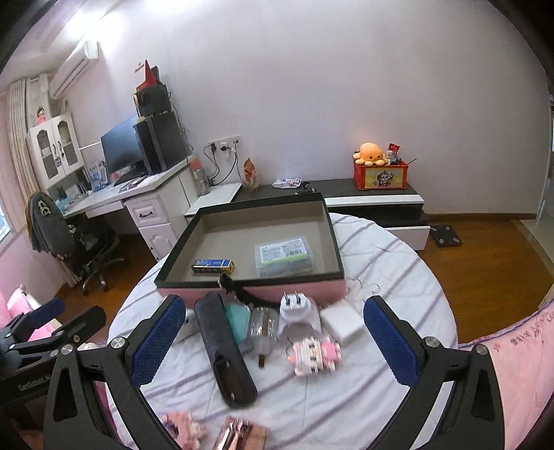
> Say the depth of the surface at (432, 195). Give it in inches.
52.7 inches.
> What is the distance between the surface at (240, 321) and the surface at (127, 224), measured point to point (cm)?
My estimate is 237.3 centimetres.
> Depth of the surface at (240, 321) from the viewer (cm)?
24.8 centimetres from the camera.
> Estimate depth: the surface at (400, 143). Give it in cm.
About 118.4 centimetres.
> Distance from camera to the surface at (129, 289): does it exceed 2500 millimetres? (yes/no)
No.
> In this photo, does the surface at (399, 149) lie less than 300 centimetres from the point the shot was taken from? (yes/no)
Yes.
